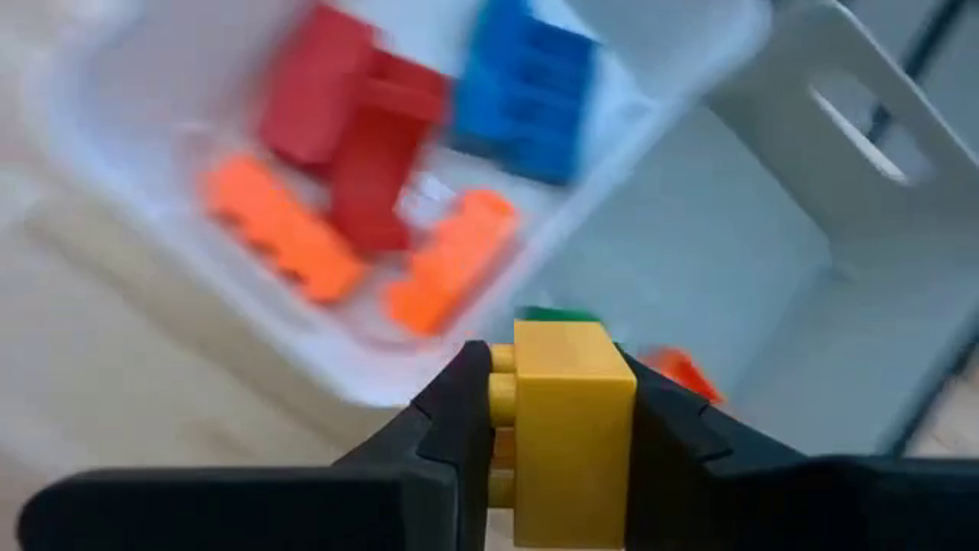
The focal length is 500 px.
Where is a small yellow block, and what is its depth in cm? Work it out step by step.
Pixel: (575, 380)
Opposite edges: (516, 434), (629, 434)
Span in the image = 629 − 516 = 113 px
Physical span ≈ 1.8 cm
Depth = focal length × physical span ÷ span in the image = 500 × 1.8 ÷ 113 = 8.0 cm
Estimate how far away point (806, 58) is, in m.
0.196
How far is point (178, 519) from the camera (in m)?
0.035
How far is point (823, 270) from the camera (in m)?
0.261
